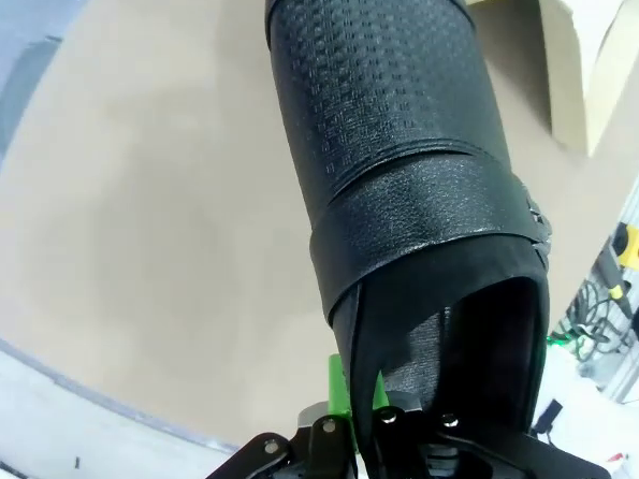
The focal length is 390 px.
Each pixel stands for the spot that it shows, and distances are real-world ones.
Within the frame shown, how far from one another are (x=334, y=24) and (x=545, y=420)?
628 millimetres

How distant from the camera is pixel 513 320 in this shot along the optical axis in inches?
4.15

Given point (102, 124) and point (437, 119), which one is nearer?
point (437, 119)

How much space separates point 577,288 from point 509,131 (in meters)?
0.248

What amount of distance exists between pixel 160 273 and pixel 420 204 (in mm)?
251

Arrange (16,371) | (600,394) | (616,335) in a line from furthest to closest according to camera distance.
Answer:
(16,371) → (616,335) → (600,394)

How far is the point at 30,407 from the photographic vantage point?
1.218m

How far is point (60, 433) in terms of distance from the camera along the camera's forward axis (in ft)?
4.231

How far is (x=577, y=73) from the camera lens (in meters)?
0.222

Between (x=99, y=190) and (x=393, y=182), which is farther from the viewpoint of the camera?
(x=99, y=190)

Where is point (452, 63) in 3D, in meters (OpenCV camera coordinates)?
(0.039, -0.053, 0.104)

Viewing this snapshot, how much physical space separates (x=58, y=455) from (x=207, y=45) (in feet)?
6.322

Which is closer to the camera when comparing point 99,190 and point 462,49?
point 462,49

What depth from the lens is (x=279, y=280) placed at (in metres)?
0.317

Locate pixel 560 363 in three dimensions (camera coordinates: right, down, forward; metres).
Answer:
(0.409, 0.208, 0.552)

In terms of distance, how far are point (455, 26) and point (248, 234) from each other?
0.224 metres

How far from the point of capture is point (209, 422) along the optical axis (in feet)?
1.127

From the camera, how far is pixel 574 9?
0.593 feet

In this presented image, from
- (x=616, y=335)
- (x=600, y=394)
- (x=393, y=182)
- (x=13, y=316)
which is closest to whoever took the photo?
(x=393, y=182)

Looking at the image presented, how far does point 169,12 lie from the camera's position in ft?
0.758

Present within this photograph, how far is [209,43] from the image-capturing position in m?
0.247

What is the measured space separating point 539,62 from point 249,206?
12.31 inches

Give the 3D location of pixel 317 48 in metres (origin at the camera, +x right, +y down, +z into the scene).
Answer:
(-0.001, -0.056, 0.106)
